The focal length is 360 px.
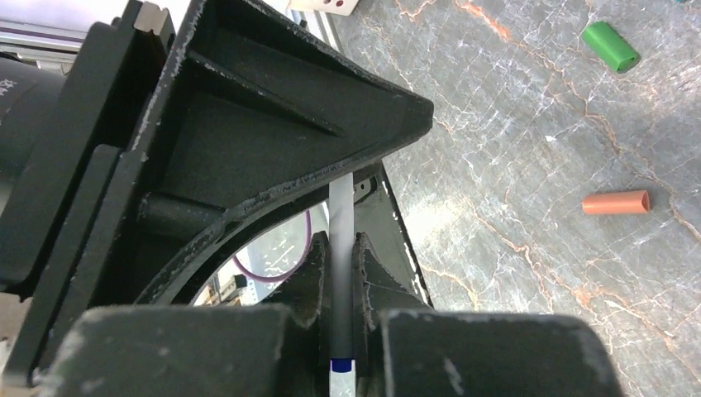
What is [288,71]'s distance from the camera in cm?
11.1

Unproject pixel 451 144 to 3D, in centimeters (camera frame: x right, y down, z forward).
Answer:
(8.8, -4.7, 30.6)

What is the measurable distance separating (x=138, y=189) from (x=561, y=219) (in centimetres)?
24.7

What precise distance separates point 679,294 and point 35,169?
0.921 ft

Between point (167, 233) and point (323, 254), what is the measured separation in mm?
46

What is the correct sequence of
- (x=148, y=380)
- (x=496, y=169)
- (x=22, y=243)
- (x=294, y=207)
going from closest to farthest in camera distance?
(x=148, y=380)
(x=22, y=243)
(x=294, y=207)
(x=496, y=169)

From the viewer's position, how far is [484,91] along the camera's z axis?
0.907 feet

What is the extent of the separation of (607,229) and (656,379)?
0.088m

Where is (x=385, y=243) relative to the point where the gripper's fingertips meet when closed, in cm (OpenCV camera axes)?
(4.1, 3.1, 23.6)

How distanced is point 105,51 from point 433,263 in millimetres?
298

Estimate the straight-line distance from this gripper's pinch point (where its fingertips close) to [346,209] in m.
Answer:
0.028

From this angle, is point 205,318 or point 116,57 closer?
point 205,318

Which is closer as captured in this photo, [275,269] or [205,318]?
[205,318]

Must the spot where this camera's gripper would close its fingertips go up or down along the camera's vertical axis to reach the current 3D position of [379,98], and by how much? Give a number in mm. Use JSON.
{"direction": "up", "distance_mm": 51}

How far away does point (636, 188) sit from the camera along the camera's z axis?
0.203m

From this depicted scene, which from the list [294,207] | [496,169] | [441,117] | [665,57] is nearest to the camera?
[294,207]

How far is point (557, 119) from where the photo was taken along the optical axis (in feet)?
0.769

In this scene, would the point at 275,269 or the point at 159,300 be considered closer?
the point at 159,300

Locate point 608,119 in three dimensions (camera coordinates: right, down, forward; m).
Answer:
(0.155, -0.048, 0.212)

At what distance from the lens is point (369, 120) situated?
0.381 ft

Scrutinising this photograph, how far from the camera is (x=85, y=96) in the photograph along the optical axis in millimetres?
88

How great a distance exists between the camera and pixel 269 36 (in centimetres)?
10.6

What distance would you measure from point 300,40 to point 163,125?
0.157ft

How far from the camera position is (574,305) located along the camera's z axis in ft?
0.775

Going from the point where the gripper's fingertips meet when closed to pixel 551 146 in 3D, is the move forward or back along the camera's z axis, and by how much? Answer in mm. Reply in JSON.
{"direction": "forward", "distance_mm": 90}

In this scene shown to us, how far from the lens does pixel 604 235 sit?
0.218 meters

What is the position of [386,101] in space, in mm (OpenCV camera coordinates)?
(13, -33, 119)
